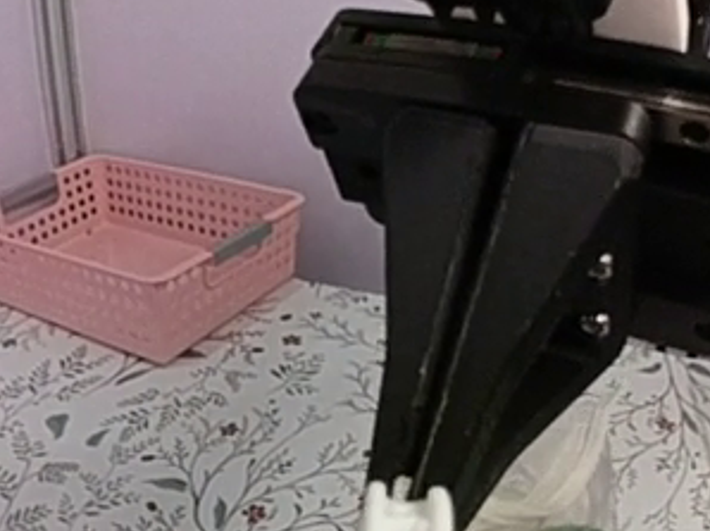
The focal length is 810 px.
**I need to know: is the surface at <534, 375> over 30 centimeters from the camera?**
no

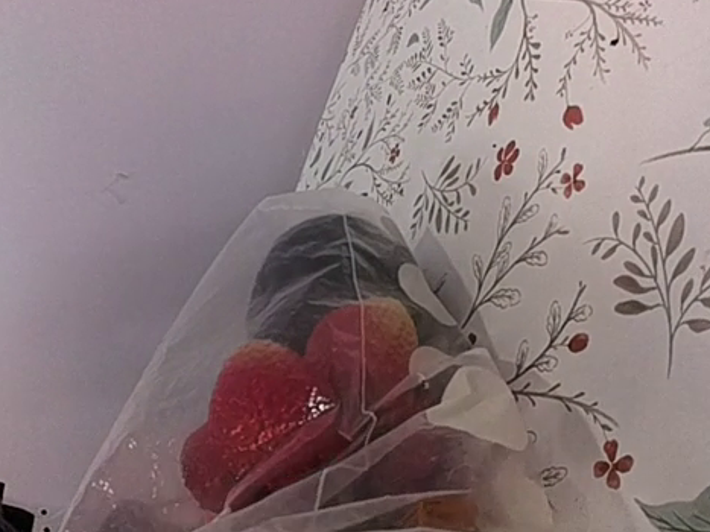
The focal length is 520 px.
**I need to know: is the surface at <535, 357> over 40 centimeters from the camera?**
no

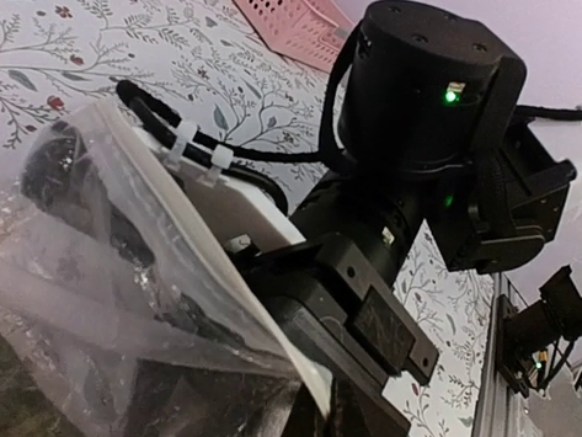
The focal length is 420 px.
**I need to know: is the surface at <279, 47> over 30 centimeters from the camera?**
yes

